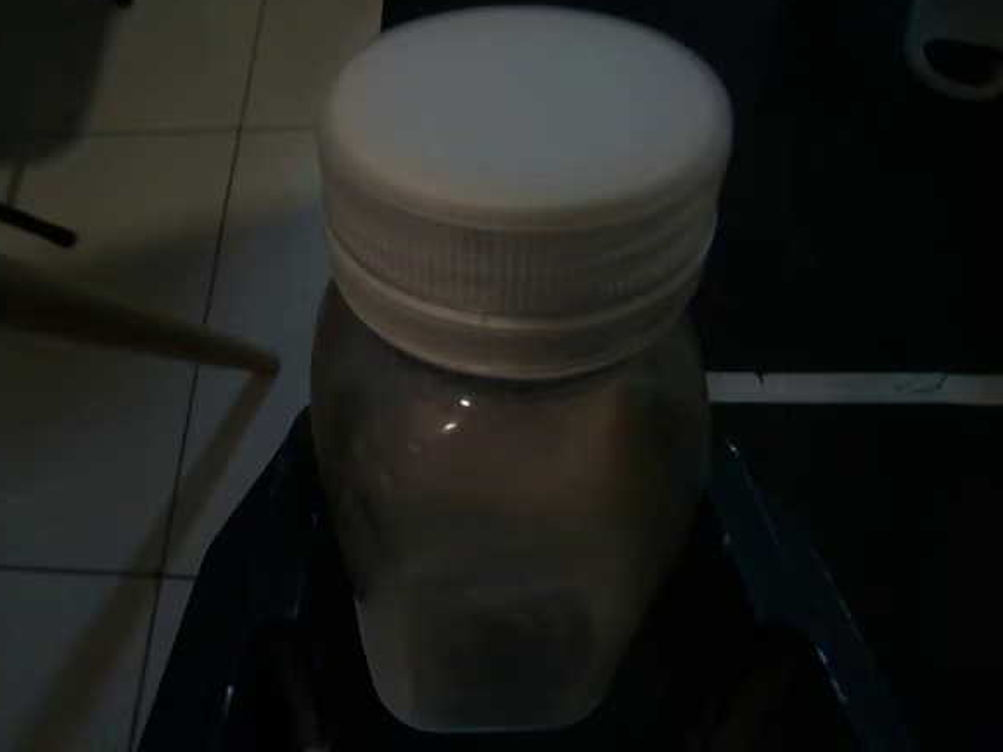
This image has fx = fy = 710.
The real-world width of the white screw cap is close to 34mm.
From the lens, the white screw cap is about 55mm away.
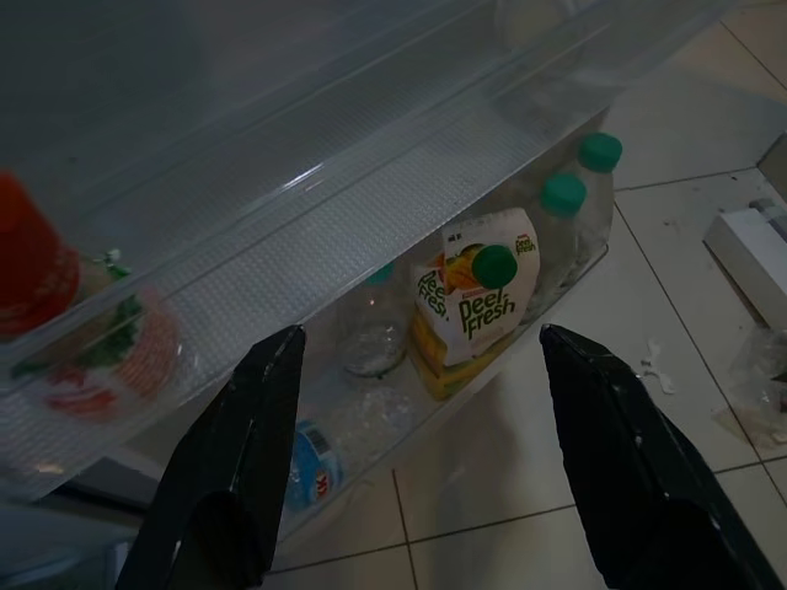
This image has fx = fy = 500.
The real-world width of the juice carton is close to 74mm.
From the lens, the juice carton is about 316mm away.
